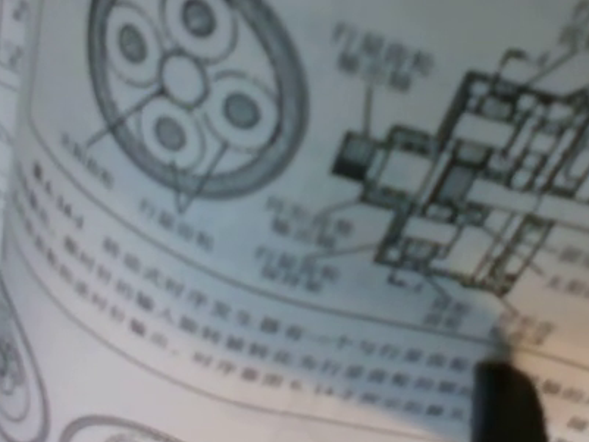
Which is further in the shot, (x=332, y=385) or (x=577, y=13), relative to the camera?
(x=332, y=385)

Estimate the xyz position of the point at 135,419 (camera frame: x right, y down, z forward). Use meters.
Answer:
(-0.024, 0.030, 0.136)

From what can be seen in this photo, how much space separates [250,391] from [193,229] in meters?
0.03

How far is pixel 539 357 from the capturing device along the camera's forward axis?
11.7cm

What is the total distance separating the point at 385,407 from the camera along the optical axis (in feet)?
0.41

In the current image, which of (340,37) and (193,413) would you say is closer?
(340,37)

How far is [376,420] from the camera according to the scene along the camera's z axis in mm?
125

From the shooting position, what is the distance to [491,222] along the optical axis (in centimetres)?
10.6

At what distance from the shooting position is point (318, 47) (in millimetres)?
98

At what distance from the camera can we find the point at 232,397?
0.421 ft

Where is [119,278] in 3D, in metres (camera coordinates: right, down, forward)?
(-0.024, 0.008, 0.125)

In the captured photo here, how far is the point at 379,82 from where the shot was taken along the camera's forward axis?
9.8 centimetres

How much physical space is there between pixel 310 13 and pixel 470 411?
0.197 ft

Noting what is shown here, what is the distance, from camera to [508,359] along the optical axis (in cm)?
11.7

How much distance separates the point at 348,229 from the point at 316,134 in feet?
0.04

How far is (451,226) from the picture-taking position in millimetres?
106

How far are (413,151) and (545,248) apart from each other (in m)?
0.02

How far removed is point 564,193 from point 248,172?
0.125ft

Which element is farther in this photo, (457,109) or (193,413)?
(193,413)

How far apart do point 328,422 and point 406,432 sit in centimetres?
1.1

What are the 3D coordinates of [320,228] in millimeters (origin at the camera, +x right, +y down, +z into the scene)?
(3, 1, 110)
